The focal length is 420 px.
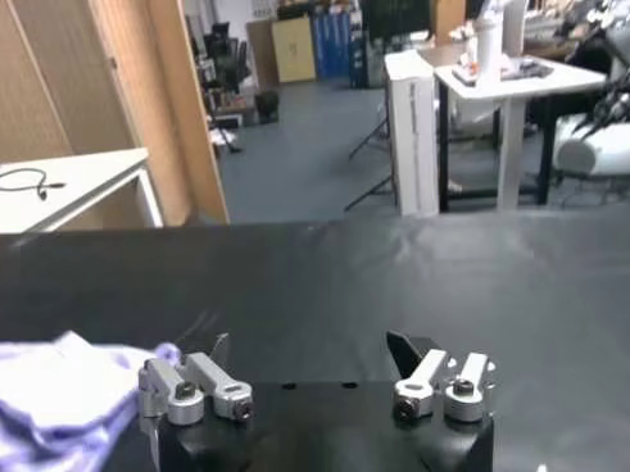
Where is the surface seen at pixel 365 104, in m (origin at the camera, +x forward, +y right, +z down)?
(5.211, 0.602, -1.602)

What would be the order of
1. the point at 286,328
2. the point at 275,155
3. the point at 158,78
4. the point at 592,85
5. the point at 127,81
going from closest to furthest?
the point at 286,328 < the point at 592,85 < the point at 127,81 < the point at 158,78 < the point at 275,155

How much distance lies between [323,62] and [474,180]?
4.481 m

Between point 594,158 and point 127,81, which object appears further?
point 594,158

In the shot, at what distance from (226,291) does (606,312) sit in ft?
1.287

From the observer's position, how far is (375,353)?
0.391 m

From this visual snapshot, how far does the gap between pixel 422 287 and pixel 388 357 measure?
0.112 m

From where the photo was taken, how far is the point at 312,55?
639.0 centimetres

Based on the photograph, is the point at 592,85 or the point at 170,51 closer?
the point at 592,85

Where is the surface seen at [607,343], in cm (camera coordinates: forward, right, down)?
(36.7, 24.7, 9.1)

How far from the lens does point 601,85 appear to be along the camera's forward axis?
3.933ft

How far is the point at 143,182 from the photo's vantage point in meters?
1.316

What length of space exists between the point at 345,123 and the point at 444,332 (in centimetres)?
432.1

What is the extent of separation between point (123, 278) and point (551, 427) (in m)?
0.518

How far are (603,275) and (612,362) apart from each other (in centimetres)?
12.8

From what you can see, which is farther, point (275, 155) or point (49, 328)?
point (275, 155)

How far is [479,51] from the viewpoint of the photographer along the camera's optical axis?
1244mm

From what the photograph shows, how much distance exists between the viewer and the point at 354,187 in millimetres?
2941

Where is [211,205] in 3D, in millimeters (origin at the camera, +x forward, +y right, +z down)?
(2482, -620, -179)

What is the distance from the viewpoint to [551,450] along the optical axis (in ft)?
0.953

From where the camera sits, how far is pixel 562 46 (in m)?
2.314

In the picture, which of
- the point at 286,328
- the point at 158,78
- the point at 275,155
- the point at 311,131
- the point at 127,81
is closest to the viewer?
the point at 286,328

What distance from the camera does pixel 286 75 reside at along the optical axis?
6.483 metres
